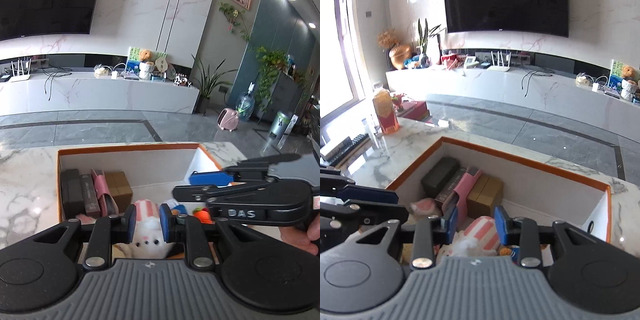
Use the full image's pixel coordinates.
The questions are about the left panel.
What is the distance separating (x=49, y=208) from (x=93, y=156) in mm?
142

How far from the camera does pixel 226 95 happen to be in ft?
7.939

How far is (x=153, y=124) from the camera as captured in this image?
1.602 meters

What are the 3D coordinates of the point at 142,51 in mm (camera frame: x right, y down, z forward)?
(-156, -1070, 1571)

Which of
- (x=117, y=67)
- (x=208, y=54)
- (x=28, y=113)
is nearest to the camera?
(x=28, y=113)

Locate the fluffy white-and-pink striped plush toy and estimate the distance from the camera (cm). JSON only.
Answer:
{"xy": [147, 216], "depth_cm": 27.6}

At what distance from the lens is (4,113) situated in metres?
1.162

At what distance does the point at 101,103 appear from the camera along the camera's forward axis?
5.117ft

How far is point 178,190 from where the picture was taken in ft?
0.624

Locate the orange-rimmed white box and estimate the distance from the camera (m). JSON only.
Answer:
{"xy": [125, 147], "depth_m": 0.327}

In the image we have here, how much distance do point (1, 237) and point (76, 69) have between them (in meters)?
1.736

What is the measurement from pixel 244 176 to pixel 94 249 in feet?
0.590

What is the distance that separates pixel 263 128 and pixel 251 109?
0.447 metres

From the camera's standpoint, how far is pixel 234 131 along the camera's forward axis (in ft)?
6.687

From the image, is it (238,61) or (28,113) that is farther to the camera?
(238,61)

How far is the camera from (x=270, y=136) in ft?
7.852

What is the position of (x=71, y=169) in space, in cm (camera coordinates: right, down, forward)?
(-15.9, 1.7, 30.0)

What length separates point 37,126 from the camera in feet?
3.853

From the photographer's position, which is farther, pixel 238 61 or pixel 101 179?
pixel 238 61
